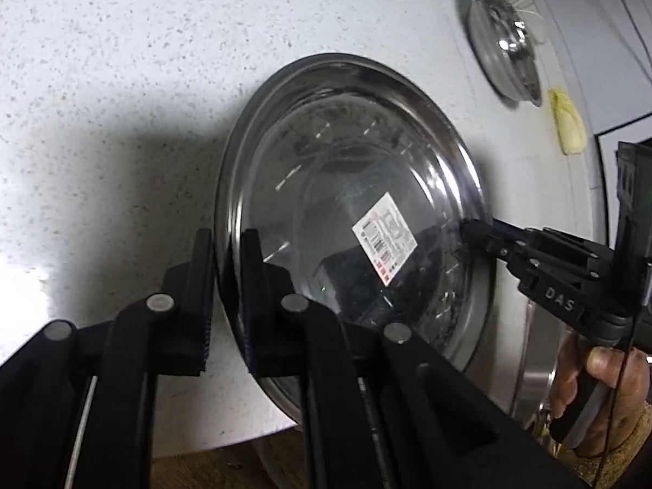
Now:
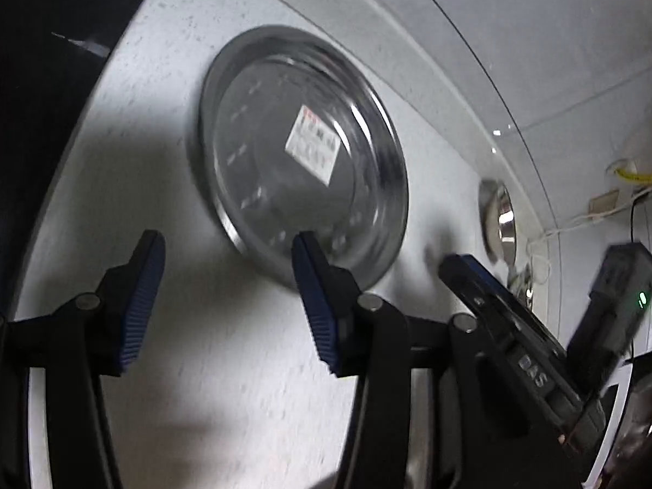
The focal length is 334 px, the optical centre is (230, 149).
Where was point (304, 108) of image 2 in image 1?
out of view
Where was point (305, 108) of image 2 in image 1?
out of view
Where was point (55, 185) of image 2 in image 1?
out of view
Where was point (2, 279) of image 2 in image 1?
out of view
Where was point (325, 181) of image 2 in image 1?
out of view
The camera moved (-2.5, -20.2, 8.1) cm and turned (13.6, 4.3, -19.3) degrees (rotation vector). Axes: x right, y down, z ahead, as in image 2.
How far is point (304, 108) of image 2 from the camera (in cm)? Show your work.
Same point in image 1: out of view, so can't triangulate
Estimated depth ≈ 21.5 cm
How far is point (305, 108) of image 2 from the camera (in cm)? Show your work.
Same point in image 1: out of view, so can't triangulate
Estimated depth ≈ 21.6 cm
